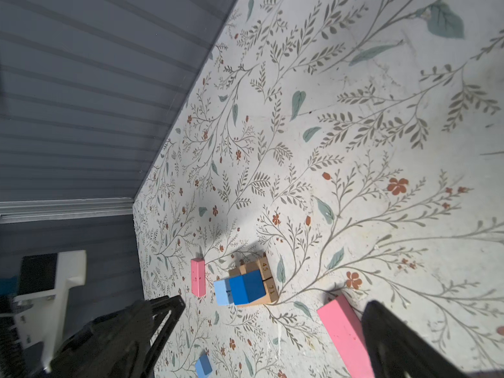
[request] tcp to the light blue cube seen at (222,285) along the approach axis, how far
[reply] 143 mm
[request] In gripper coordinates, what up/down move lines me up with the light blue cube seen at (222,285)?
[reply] down 150 mm
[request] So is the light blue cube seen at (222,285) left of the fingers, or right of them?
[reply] left
